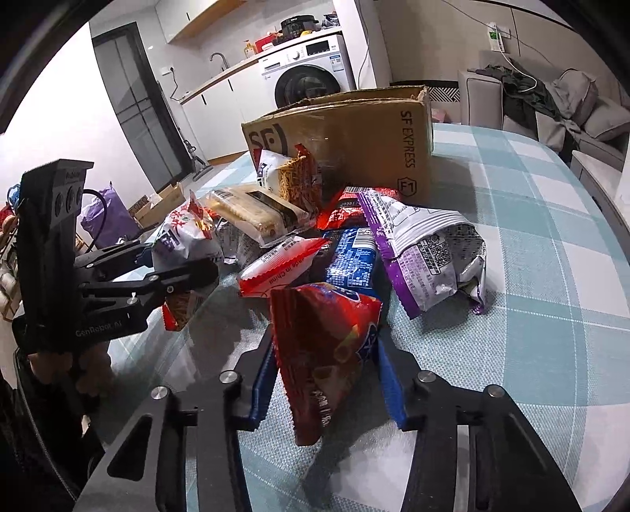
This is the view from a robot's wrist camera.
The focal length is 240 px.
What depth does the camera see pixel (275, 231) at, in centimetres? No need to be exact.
18 cm, roughly.

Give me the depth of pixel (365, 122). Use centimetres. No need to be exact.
Somewhere near 19 cm.

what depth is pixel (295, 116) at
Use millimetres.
Somewhere near 211 mm.

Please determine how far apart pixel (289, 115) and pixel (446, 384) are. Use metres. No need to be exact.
About 0.26 m apart.

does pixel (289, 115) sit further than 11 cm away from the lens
yes

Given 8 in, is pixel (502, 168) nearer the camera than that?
no

